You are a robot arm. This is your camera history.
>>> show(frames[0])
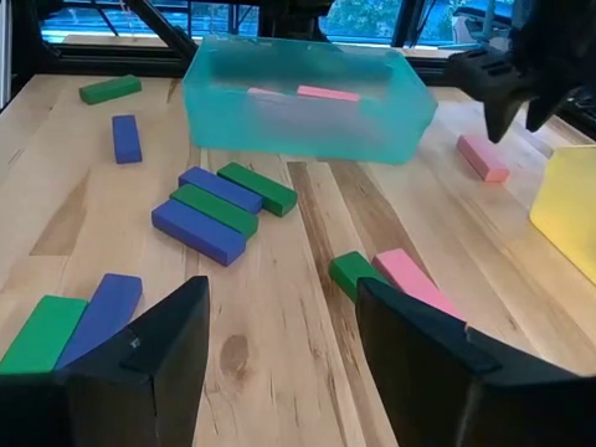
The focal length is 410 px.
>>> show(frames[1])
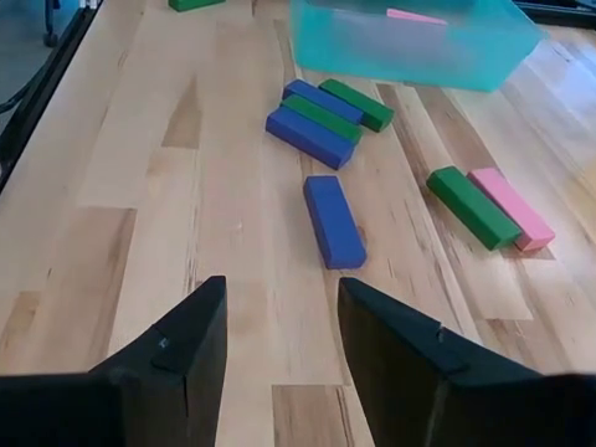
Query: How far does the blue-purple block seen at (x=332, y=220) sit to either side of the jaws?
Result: Probably 1.7 in right.
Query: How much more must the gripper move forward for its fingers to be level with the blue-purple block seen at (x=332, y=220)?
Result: 6.6 in from the fingertips.
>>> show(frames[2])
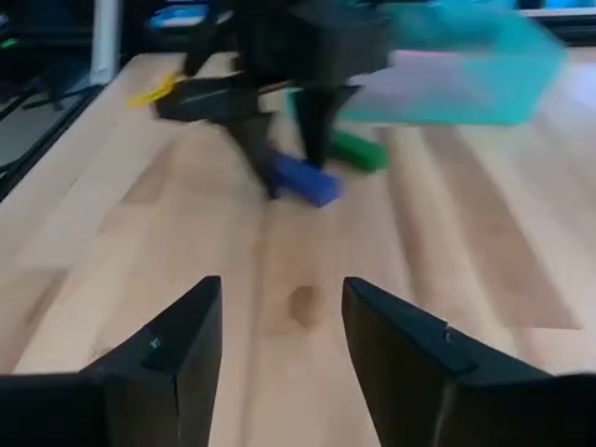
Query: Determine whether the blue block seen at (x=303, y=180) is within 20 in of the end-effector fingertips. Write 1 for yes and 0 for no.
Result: 1
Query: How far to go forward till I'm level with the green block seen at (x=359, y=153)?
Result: 9.5 in forward.
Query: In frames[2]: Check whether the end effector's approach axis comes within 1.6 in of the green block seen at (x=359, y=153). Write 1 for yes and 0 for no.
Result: 0
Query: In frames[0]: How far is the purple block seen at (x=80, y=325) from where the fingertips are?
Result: It measures 6.8 in.
